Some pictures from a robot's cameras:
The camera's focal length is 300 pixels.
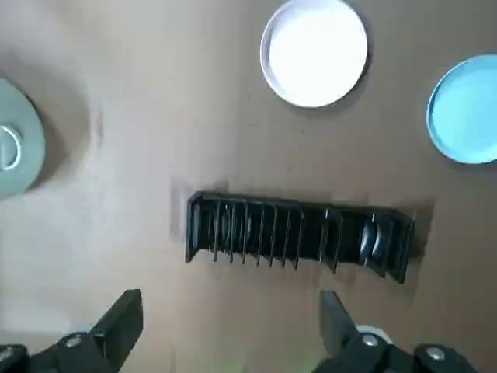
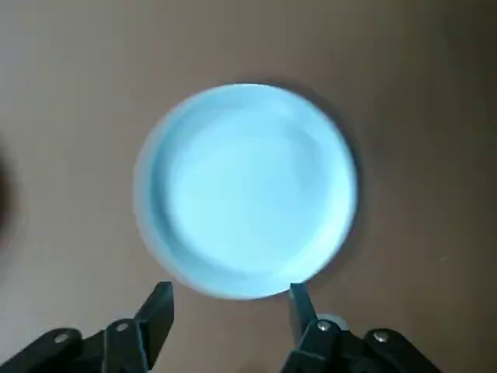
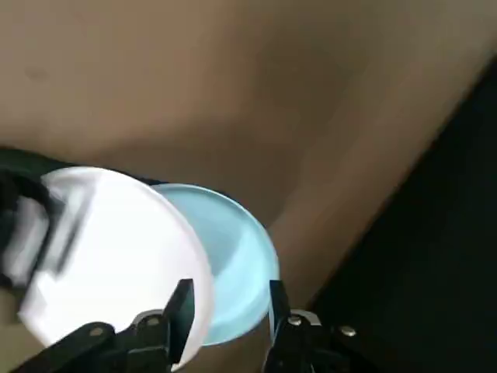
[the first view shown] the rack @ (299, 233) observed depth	55.7 centimeters
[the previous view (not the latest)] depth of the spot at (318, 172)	27.7 centimeters
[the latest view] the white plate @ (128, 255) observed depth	22.2 centimeters
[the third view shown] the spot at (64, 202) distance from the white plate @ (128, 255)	6.7 centimeters
